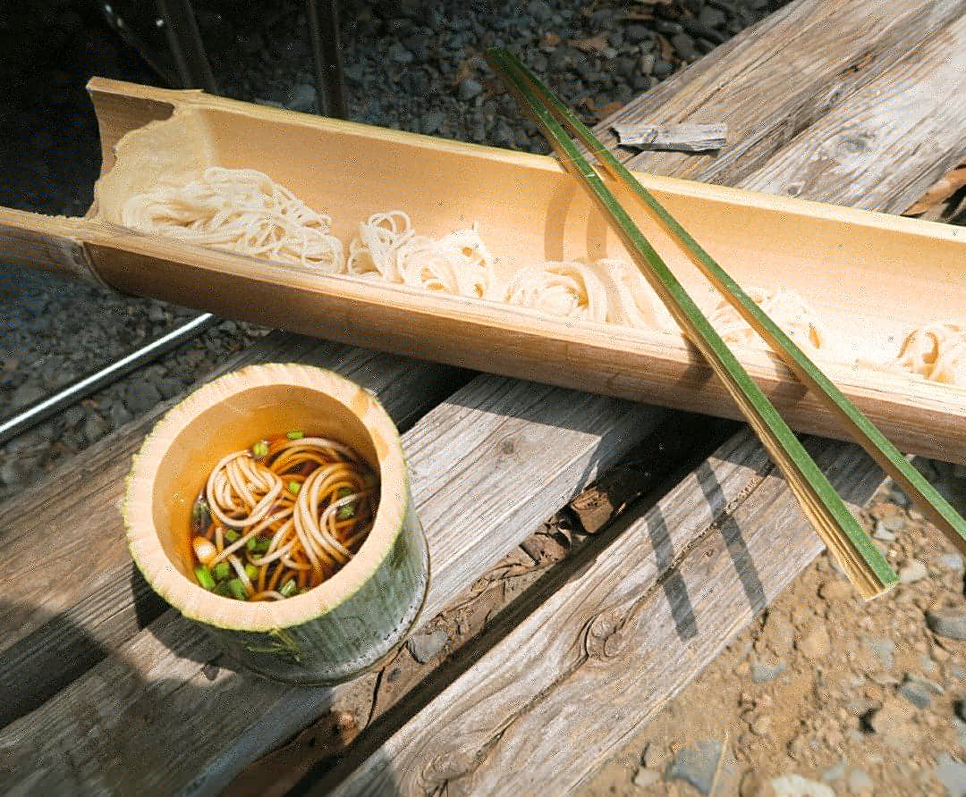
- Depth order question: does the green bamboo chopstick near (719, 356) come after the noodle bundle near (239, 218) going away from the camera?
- no
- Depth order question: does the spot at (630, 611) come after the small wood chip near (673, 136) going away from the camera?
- no
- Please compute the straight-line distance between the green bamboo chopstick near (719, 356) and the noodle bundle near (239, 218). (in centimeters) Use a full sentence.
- Measured point to point, the green bamboo chopstick near (719, 356) and the noodle bundle near (239, 218) are 23 centimeters apart.
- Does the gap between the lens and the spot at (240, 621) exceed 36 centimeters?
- no
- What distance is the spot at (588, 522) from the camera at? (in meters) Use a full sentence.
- In this image, the depth of the spot at (588, 522) is roughly 0.43 meters.
